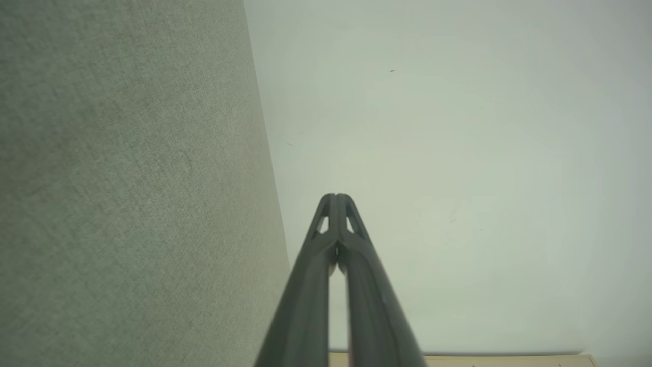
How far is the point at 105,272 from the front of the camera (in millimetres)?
136

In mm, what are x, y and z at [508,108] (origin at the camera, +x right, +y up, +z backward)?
(358, 171, -479)

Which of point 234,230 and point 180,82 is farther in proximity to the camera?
point 234,230

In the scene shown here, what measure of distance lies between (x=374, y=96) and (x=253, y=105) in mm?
247

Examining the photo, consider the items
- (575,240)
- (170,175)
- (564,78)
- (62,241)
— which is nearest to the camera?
(62,241)

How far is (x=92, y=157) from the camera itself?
0.126 m

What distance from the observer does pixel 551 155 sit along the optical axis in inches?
20.27

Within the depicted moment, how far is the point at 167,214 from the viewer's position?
0.596 ft

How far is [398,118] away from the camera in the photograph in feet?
1.665

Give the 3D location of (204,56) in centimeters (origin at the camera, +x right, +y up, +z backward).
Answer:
(-11.6, 12.9, -22.6)

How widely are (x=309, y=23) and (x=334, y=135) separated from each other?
0.695 ft

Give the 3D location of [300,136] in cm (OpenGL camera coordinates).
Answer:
(-5.9, 12.8, -54.6)

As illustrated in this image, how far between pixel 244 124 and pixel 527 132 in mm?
552

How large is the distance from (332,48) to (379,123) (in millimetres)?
170

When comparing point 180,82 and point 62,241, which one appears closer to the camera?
point 62,241

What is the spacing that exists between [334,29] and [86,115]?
1.439 ft

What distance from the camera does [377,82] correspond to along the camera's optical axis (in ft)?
1.571

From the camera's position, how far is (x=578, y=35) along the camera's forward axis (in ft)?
1.332

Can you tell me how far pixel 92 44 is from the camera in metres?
0.120

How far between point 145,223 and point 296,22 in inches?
17.42

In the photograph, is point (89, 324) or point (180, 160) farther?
point (180, 160)

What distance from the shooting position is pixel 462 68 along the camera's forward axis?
1.482 ft

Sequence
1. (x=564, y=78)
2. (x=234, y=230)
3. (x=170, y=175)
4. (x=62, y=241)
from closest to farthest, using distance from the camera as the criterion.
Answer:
(x=62, y=241)
(x=170, y=175)
(x=234, y=230)
(x=564, y=78)
